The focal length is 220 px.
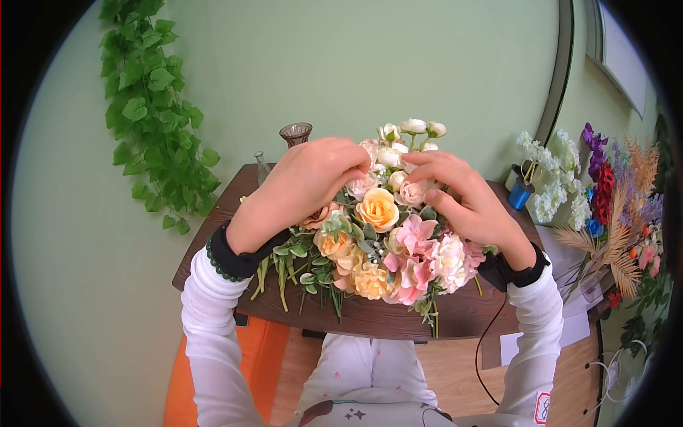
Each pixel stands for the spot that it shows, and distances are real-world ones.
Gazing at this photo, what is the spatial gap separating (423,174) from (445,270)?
99 millimetres

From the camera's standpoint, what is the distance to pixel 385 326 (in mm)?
432

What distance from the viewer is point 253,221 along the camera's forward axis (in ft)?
0.607

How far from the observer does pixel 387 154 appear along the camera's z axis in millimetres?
255

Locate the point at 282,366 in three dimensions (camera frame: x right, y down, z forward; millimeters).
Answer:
(-340, 766, 959)

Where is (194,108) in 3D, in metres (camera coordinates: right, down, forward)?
(-0.478, -0.364, 0.493)

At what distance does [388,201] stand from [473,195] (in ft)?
0.296

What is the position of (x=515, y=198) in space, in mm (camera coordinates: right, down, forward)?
(629, -95, 625)

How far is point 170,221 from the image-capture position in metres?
0.615

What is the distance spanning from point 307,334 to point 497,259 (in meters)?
1.094

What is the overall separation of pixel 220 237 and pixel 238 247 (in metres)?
0.024

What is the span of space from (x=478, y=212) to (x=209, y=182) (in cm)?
88.4

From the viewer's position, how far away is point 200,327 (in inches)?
8.45

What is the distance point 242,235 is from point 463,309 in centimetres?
48.7

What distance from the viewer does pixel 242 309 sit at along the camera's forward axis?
1.517ft

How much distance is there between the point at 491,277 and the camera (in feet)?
0.801

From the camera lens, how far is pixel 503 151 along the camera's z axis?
64.5 centimetres

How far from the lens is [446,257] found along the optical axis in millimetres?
185
